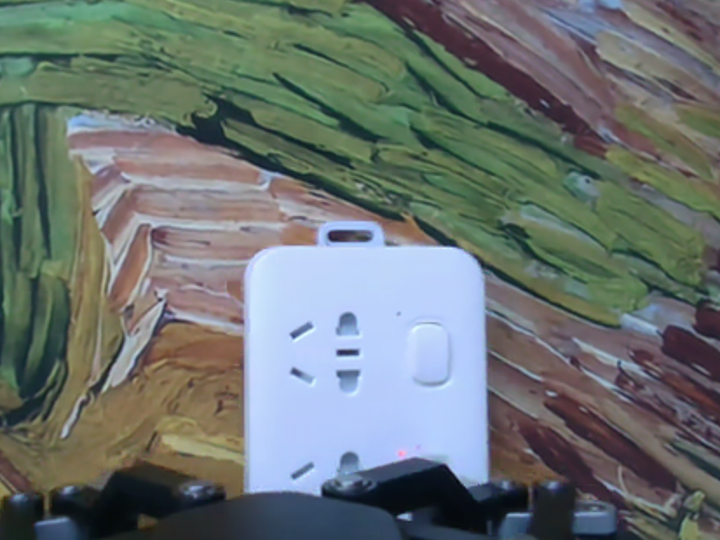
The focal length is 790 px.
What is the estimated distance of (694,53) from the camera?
0.920 ft

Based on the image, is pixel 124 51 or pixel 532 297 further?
pixel 532 297

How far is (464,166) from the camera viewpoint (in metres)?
0.265

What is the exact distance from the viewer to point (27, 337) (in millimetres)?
238

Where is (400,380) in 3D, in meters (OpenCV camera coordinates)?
(0.012, 0.034, 0.235)

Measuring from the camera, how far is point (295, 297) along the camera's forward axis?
228 mm

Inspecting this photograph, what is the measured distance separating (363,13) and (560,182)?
0.090 m

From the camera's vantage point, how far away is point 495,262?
26.8 centimetres

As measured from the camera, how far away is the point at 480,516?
15.8cm

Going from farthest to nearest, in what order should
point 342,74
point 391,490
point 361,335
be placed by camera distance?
point 342,74 > point 361,335 > point 391,490

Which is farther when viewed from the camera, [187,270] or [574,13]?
[574,13]

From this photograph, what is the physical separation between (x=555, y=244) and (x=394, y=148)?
0.066 m

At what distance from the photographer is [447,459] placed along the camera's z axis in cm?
23.8

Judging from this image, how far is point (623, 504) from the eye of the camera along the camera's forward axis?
278 millimetres

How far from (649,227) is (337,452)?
0.454 feet

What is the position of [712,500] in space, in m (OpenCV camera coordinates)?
(0.125, 0.082, 0.285)

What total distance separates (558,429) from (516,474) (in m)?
0.022

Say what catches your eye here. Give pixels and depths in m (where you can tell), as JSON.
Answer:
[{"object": "small red glow", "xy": [414, 450]}, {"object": "power strip", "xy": [365, 352], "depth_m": 0.232}]
